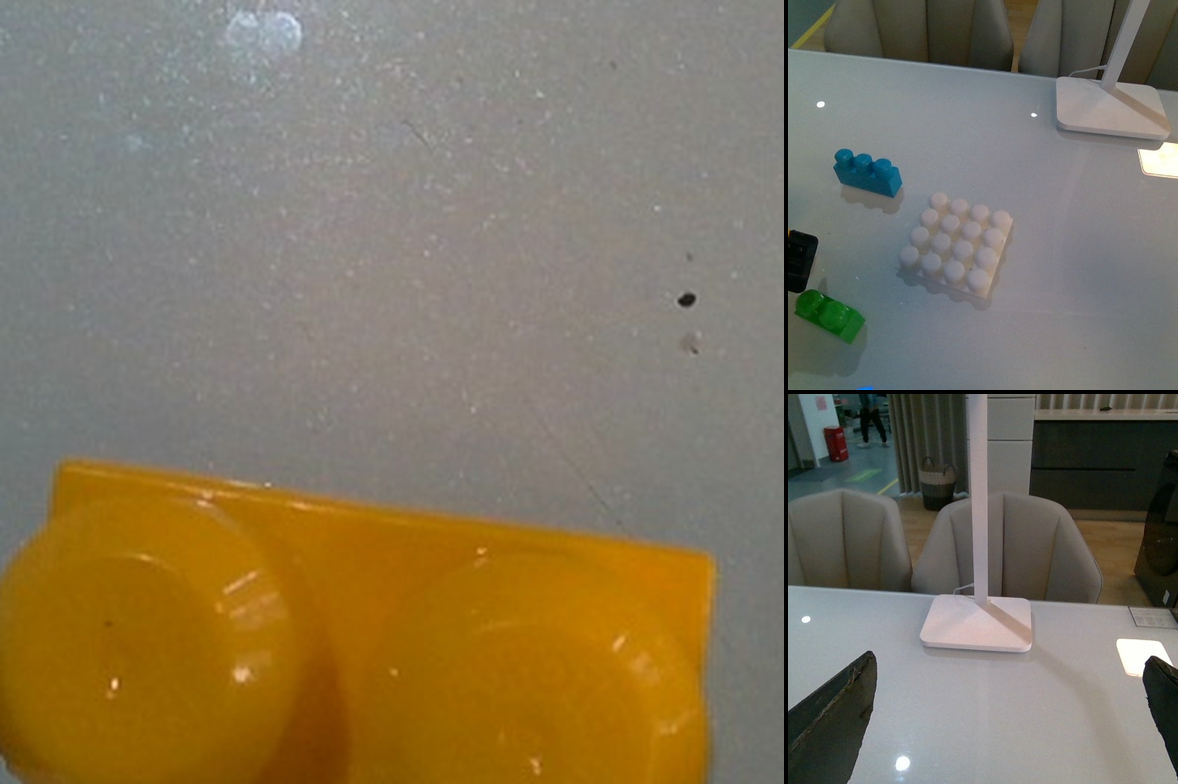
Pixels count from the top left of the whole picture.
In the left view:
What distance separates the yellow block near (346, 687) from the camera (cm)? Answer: 10.0 centimetres
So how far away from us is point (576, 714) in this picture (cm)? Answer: 8.5 centimetres
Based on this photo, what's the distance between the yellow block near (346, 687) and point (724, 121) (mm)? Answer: 91 millimetres
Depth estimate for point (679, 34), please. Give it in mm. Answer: 154 millimetres
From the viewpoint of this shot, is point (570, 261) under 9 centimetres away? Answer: No
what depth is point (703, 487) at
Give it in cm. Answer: 14.5 centimetres
